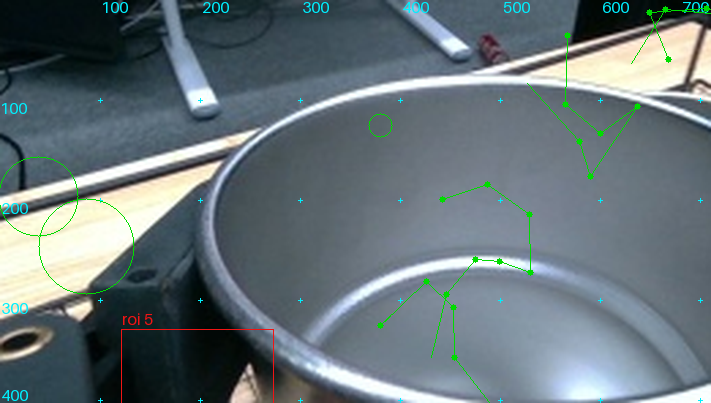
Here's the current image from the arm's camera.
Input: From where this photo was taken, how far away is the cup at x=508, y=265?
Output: 4.9 inches.
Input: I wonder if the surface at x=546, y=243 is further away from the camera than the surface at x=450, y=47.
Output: No.
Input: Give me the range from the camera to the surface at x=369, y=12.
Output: 76.4 inches.
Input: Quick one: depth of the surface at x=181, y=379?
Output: 2.9 inches.
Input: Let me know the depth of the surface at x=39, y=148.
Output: 57.3 inches.
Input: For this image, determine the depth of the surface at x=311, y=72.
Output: 65.8 inches.
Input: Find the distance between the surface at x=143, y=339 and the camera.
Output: 2.8 inches.
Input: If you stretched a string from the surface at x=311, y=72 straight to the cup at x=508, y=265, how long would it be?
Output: 63.0 inches.
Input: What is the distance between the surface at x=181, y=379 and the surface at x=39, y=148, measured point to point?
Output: 61.3 inches.
